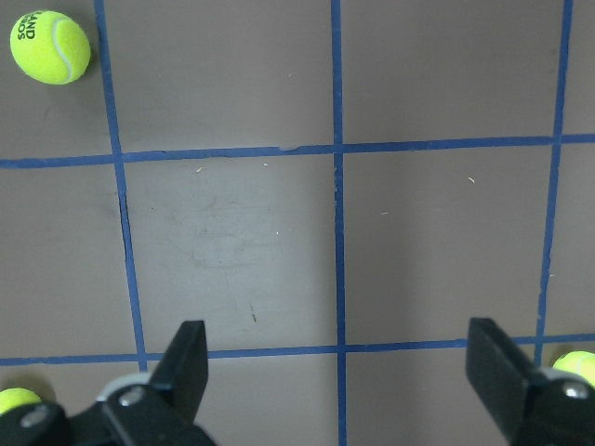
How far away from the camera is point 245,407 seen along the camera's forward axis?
20.89 inches

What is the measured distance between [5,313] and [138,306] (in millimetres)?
158

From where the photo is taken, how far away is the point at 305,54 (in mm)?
455

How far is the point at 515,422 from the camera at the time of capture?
0.108 metres

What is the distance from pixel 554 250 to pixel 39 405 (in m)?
0.532

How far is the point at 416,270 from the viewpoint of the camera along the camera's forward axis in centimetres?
49.9

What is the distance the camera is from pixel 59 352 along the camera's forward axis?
51.4 cm

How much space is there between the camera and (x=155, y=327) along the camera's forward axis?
51.0cm

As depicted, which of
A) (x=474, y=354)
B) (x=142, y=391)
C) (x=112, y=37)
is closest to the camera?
(x=142, y=391)

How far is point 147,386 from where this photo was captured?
0.326 ft

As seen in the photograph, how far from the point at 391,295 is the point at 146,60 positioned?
1.231 feet

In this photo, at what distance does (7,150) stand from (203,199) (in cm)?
21.8

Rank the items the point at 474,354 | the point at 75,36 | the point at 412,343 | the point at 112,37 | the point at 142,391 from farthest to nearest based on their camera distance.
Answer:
the point at 412,343
the point at 112,37
the point at 75,36
the point at 474,354
the point at 142,391

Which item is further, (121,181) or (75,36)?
(121,181)

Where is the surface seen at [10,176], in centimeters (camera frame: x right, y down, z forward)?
(-32.0, -5.4, 47.5)

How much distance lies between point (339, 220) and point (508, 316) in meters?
0.231

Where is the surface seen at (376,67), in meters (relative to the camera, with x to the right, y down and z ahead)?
(0.082, -0.167, 0.458)

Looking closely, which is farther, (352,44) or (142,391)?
(352,44)

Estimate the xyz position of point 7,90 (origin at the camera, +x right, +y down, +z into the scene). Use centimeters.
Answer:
(-31.2, -14.3, 45.9)

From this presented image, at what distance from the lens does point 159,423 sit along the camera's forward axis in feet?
0.286

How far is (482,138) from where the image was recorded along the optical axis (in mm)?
472

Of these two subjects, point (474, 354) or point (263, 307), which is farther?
point (263, 307)

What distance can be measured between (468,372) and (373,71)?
0.383 m
